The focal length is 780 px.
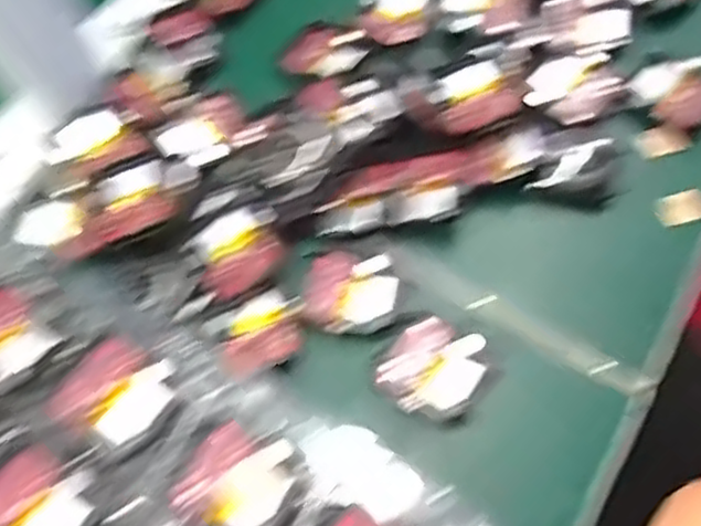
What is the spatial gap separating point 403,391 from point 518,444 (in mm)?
56

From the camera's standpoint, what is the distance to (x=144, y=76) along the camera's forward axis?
1.307 ft

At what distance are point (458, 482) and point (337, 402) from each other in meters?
0.062

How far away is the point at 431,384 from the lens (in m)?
0.336

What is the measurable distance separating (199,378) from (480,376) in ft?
0.393

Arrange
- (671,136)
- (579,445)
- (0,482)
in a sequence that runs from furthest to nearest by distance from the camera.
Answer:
(671,136), (579,445), (0,482)

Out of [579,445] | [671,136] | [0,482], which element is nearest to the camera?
[0,482]

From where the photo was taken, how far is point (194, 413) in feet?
0.983

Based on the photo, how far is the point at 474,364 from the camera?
13.48 inches

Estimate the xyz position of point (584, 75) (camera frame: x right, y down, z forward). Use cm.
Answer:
(12.2, -9.8, 40.7)

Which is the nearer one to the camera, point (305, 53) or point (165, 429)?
point (165, 429)

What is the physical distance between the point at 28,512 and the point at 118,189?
0.502ft

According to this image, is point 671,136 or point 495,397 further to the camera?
point 671,136

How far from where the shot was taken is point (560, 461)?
13.44 inches

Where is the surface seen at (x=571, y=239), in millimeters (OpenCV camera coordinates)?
(106, -12, 379)

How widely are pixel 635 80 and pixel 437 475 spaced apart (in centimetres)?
22.4

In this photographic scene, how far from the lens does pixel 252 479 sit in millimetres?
286

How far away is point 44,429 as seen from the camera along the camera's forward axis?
0.971ft

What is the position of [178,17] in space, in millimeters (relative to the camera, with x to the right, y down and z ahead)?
(-95, -135, 423)

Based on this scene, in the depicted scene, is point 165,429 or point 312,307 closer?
point 165,429

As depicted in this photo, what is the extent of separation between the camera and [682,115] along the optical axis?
39.2cm

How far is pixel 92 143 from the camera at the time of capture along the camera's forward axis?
0.385 m
